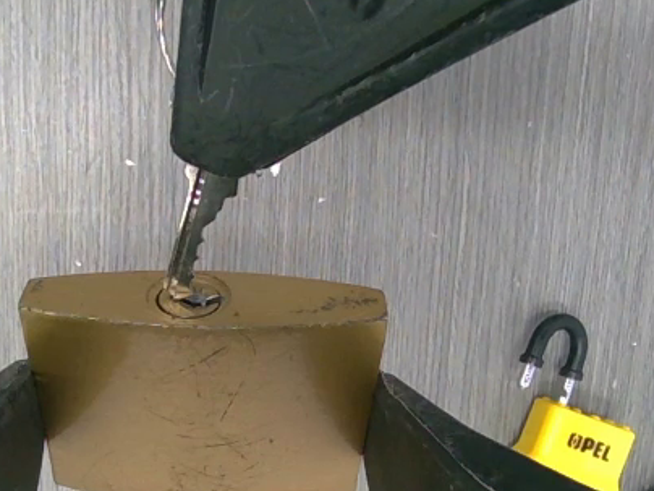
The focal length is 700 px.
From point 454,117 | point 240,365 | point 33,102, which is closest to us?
point 240,365

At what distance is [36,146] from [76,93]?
2.9 cm

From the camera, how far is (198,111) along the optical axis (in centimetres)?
10.5

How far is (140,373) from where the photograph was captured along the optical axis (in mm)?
124

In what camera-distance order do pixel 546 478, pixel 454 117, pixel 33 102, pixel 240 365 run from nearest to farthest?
pixel 546 478, pixel 240 365, pixel 33 102, pixel 454 117

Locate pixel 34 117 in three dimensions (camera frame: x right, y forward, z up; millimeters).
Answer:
(-124, 288, 55)

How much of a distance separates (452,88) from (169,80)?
127mm

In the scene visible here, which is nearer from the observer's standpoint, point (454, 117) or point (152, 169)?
point (152, 169)

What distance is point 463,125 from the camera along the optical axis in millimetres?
337

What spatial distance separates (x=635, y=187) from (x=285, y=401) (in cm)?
28.2

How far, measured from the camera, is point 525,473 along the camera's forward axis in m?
0.093

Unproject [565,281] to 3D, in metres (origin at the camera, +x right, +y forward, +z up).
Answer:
(0.113, 0.358, -0.018)

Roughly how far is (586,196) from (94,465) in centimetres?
28.4

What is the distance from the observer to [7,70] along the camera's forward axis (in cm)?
28.4

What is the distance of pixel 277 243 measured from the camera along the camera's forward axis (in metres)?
0.320

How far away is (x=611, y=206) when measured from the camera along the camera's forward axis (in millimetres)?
359

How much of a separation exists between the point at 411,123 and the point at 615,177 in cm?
10.4

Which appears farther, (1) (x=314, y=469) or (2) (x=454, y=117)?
(2) (x=454, y=117)

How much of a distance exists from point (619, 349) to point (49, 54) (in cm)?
30.3

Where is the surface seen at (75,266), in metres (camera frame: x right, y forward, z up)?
(-0.112, 0.298, -0.009)

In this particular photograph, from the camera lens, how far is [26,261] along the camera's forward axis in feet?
0.960

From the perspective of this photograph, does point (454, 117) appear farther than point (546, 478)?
Yes

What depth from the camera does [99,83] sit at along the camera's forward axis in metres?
0.294
